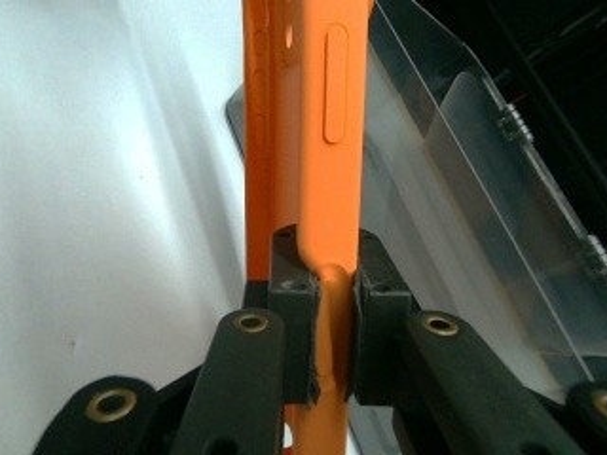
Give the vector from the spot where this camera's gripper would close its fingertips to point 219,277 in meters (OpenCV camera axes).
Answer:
(-0.038, 0.015, 0.061)

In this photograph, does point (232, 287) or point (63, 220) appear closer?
point (63, 220)

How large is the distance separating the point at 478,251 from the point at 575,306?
19.4cm

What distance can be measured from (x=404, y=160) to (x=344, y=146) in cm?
9.4

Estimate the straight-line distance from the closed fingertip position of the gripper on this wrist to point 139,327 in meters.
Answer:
0.070

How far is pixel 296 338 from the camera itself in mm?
73

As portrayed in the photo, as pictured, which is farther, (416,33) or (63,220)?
(416,33)

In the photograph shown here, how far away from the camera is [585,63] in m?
1.549

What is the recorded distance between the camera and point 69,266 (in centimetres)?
13.2

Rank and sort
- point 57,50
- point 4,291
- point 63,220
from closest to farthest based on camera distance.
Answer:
point 4,291 → point 63,220 → point 57,50

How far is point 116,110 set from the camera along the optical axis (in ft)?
0.581

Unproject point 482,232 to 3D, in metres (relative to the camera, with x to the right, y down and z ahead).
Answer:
(0.061, 0.002, 0.144)

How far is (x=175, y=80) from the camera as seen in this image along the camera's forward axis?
0.215m

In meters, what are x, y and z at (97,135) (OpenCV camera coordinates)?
(-0.084, -0.038, 0.163)

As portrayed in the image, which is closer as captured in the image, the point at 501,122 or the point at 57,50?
the point at 57,50

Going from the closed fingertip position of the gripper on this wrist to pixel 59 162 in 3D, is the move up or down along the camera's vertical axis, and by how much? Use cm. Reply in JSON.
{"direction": "up", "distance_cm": 3.1}

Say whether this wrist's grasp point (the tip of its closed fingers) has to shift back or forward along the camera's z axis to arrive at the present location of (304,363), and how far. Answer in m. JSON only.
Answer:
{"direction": "back", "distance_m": 0.039}

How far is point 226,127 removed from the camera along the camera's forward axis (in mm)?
225

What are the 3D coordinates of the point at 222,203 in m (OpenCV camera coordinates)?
(-0.039, -0.011, 0.196)

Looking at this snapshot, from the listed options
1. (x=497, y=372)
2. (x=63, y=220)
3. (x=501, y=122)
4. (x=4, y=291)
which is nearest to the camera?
(x=497, y=372)

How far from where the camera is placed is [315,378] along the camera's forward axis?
7.8 cm

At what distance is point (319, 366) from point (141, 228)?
0.349 ft

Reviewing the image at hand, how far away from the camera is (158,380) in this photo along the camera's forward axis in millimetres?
135

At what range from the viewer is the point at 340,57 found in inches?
2.74

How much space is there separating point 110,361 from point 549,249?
288mm

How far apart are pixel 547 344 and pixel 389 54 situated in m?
0.116

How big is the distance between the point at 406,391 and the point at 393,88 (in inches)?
4.85
